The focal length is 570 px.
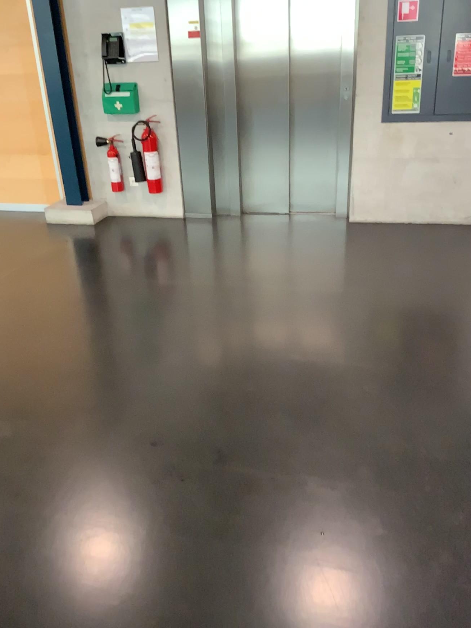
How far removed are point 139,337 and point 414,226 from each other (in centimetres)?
277

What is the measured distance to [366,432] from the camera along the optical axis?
2428 millimetres

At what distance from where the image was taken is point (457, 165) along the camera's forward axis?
4676 mm

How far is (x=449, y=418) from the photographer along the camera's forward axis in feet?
8.15

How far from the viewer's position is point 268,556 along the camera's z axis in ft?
6.18

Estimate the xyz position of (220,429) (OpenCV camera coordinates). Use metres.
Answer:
(-0.07, 0.50, 2.49)

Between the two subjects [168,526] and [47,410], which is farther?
[47,410]

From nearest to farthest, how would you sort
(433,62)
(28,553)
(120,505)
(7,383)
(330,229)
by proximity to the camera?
1. (28,553)
2. (120,505)
3. (7,383)
4. (433,62)
5. (330,229)

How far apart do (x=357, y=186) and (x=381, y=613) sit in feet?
12.7

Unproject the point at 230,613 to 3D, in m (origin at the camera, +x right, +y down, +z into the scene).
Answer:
(-0.01, 0.88, 1.71)

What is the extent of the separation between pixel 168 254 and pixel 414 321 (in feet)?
6.70

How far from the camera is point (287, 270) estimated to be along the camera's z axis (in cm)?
411

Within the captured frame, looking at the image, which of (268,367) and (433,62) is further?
(433,62)

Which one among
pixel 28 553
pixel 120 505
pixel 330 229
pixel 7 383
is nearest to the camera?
pixel 28 553

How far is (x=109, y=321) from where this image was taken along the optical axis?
349 cm

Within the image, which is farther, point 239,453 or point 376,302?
point 376,302

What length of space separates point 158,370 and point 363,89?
3033mm

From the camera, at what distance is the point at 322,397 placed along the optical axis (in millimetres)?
2676

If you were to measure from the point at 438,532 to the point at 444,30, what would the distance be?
3.81m

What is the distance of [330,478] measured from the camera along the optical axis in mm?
2192

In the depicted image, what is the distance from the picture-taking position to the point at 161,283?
399 cm

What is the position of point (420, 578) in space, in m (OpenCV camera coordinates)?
(0.57, 0.81, 1.79)

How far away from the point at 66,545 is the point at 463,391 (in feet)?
5.95
